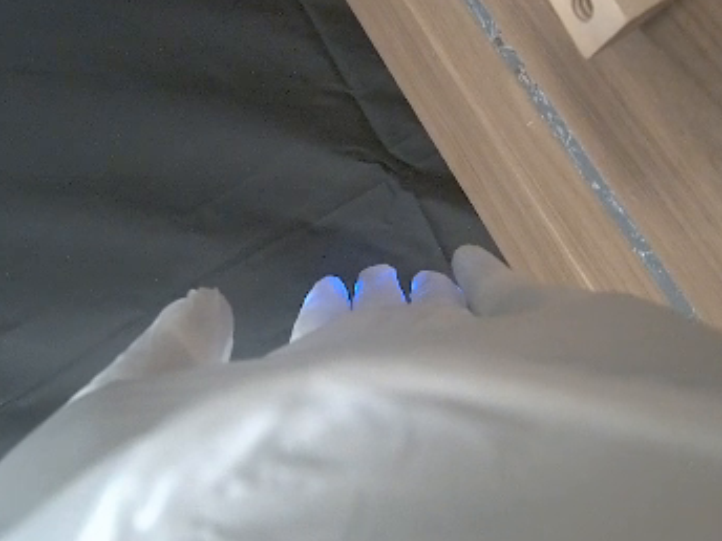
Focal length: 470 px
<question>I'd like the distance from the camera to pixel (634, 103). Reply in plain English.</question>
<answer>Roughly 21.9 centimeters.</answer>
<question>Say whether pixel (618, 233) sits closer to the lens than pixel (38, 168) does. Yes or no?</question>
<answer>yes</answer>
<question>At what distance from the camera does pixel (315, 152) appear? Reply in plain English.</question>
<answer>Approximately 58.0 centimeters.</answer>
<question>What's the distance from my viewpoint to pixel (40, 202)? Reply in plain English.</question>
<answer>Somewhere near 61.9 centimeters.</answer>
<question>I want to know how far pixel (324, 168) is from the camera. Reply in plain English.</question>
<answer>It's about 57.7 centimeters away.</answer>
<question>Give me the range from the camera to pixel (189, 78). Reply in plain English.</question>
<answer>Close to 61.1 centimeters.</answer>
